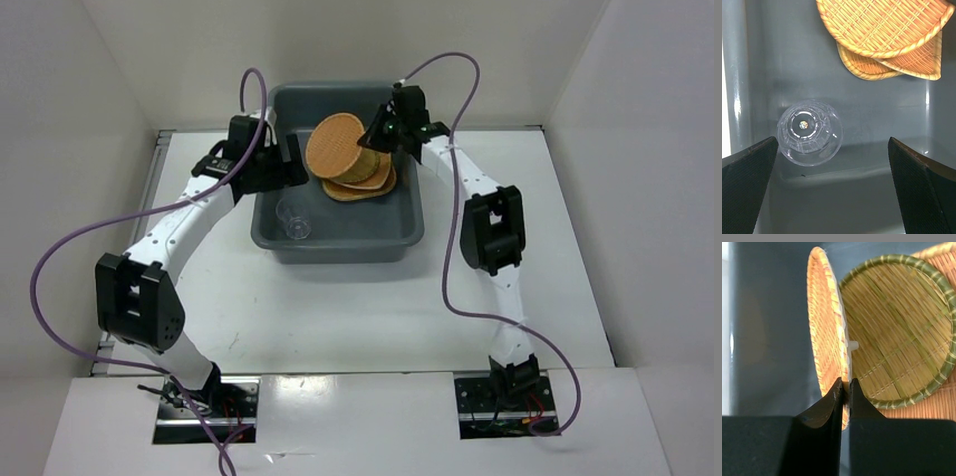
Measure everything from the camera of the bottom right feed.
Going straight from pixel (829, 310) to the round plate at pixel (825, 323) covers 0.7 in.
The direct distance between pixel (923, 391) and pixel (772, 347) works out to 9.7 in.
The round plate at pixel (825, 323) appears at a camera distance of 8.5 in.
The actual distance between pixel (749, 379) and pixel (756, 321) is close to 3.6 in.
